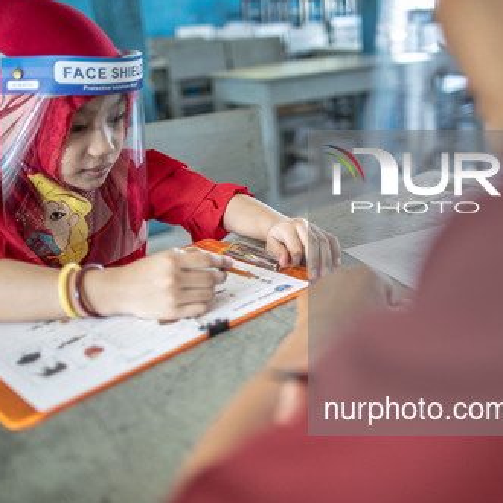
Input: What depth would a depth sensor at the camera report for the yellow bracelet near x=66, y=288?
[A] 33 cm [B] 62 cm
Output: [B] 62 cm
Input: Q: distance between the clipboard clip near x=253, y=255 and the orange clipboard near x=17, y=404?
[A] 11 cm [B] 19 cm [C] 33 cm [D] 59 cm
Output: [C] 33 cm
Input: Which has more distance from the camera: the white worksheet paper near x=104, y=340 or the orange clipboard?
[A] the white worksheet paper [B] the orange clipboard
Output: [A] the white worksheet paper
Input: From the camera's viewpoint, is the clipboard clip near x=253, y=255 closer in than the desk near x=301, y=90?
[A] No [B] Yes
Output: [B] Yes
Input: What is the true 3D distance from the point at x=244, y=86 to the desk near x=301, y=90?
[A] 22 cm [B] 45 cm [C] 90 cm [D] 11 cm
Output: [A] 22 cm
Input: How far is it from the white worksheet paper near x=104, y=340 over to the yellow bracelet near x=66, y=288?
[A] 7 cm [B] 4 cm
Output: [A] 7 cm
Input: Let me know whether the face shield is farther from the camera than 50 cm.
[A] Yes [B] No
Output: [A] Yes
